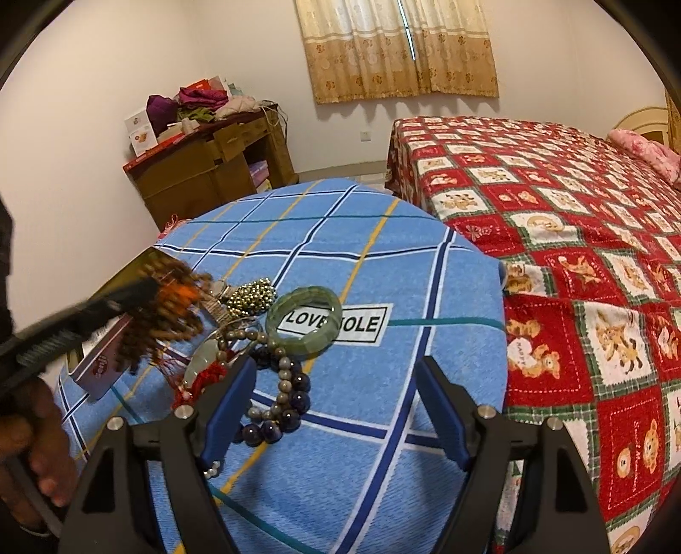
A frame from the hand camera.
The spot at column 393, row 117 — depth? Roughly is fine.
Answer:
173 centimetres
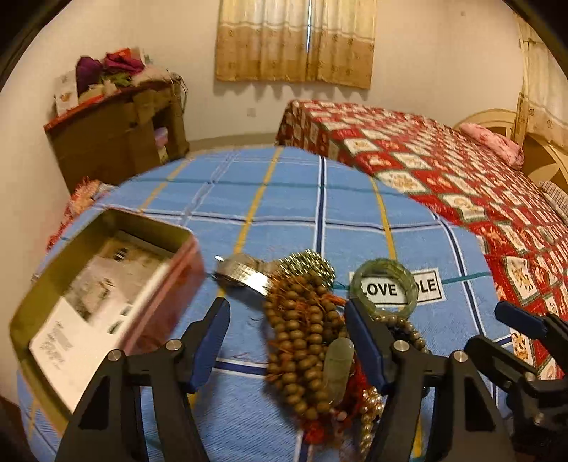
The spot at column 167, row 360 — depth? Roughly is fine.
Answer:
6 centimetres
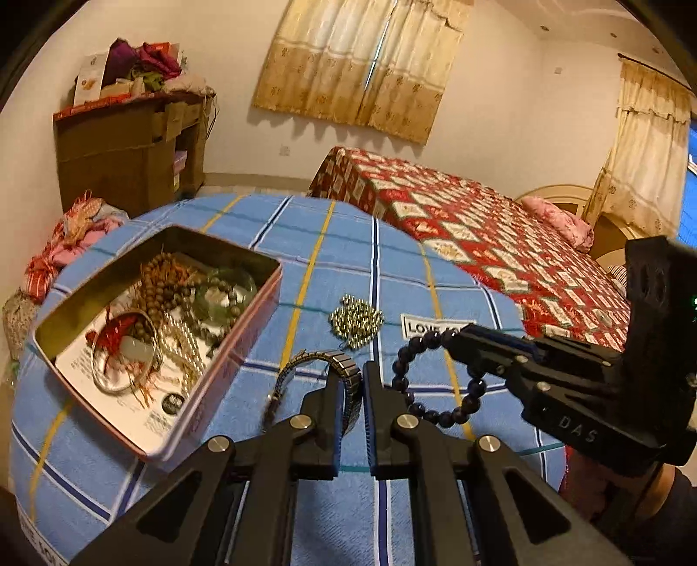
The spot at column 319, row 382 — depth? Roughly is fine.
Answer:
20 centimetres
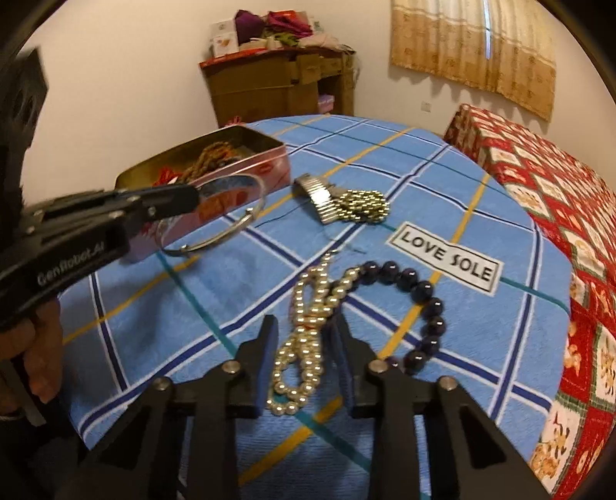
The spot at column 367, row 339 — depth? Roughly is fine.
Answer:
13 centimetres
